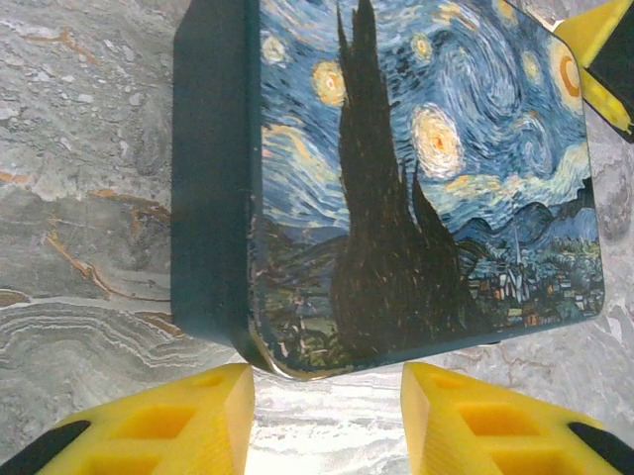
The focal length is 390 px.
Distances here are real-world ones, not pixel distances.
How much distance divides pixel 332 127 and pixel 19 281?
0.103 metres

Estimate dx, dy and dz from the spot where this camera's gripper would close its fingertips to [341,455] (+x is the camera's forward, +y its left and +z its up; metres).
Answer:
(0.078, -0.007, -0.061)

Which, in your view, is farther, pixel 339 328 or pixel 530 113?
pixel 530 113

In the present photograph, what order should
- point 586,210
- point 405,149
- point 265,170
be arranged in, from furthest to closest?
point 586,210 → point 405,149 → point 265,170

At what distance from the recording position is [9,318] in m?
0.112

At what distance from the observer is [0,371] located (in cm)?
10.9

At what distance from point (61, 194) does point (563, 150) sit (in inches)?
7.54

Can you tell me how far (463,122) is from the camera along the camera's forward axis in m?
0.124

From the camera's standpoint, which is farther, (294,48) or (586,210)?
(586,210)

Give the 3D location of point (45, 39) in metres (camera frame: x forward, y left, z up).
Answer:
(0.125, 0.090, 0.065)

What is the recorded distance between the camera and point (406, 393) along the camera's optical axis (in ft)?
0.286

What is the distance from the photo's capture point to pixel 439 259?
108 millimetres

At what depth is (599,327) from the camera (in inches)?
13.42

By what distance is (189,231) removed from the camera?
0.118 metres

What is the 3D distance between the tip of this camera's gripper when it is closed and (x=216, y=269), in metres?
0.039

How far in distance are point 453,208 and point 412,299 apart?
0.033 m

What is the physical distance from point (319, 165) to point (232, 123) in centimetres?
2.3

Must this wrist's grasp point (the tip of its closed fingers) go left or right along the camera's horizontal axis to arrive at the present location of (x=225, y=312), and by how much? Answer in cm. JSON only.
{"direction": "left", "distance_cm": 2.4}

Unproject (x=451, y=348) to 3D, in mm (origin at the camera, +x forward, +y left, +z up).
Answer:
(105, -35, -30)

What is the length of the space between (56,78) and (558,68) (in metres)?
0.197

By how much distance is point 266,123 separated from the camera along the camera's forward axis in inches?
3.29

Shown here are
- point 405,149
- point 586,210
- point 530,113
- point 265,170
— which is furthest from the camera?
point 586,210

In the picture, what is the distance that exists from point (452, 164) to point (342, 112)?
0.043 meters

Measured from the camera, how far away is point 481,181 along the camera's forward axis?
12.6 cm

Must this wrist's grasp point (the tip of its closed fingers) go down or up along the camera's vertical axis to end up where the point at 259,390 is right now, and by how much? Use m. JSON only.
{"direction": "down", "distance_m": 0.025}

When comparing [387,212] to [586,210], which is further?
[586,210]

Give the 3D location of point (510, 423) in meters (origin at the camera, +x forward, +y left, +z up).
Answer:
(0.069, -0.034, -0.033)
